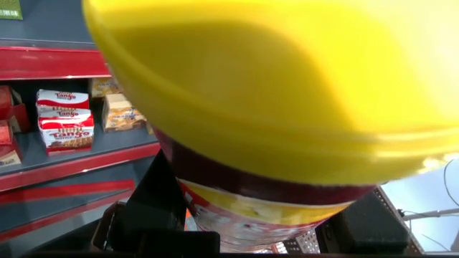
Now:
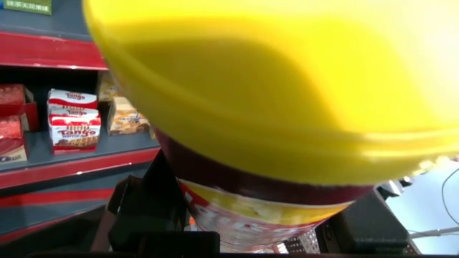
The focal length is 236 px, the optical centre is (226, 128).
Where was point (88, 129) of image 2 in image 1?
[81, 130]
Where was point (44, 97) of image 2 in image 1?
[32, 98]
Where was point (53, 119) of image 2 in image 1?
[43, 122]
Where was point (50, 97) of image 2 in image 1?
[38, 98]
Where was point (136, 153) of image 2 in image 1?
[134, 150]
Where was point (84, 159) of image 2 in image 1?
[80, 159]
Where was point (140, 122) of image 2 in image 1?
[136, 118]
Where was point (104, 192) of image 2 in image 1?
[103, 188]
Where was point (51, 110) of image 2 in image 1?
[41, 112]
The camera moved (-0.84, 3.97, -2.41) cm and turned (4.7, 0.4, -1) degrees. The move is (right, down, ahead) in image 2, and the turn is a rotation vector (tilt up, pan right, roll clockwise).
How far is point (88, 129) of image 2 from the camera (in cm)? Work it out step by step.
Same point in image 1: (81, 130)
Lens distortion: small
With the camera's turn undone = (81, 130) rotated by (-4.7, -0.4, 1) degrees = (78, 147)
Parallax in y = 147 - 129 = 18 px
Pixels from centre = 147 - 128 = 19 px
Depth = (focal length × move down - pixels from centre × move ahead) / parallax = (236 × 3.97 - 19 × (-2.41)) / 18 = (936.92 - (-45.79)) / 18 = 982.71 / 18 = 54.6 cm
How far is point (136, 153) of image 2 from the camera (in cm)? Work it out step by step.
Same point in image 1: (134, 150)
Lens distortion: small
With the camera's turn undone = (134, 150) rotated by (-4.7, -0.4, 1) degrees = (131, 168)
Parallax in y = 168 - 153 = 15 px
Pixels from centre = 168 - 128 = 40 px
Depth = (focal length × move down - pixels from centre × move ahead) / parallax = (236 × 3.97 - 40 × (-2.41)) / 15 = (936.92 - (-96.4)) / 15 = 1033.32 / 15 = 68.9 cm
